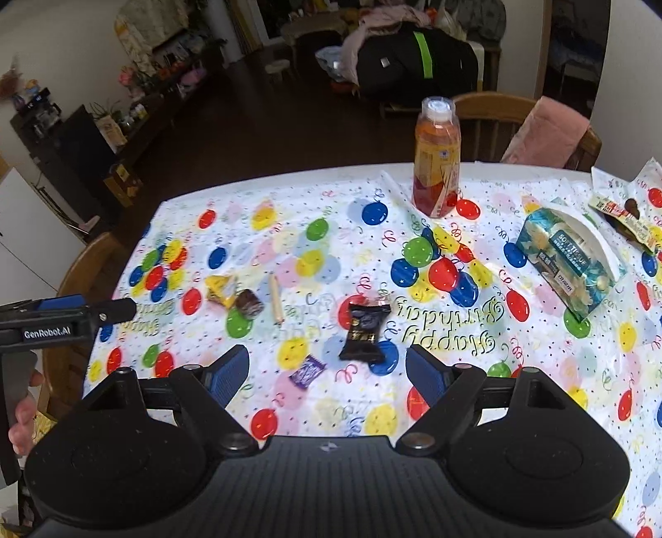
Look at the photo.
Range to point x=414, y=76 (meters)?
1.435 m

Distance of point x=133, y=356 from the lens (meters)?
0.435 m

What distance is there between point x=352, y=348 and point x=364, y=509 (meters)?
0.329 m

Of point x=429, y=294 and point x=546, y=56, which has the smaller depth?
point x=429, y=294

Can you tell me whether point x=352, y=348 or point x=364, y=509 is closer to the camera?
point x=364, y=509

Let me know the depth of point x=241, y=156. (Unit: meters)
1.961 m

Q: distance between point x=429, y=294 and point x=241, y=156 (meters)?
1.919 m

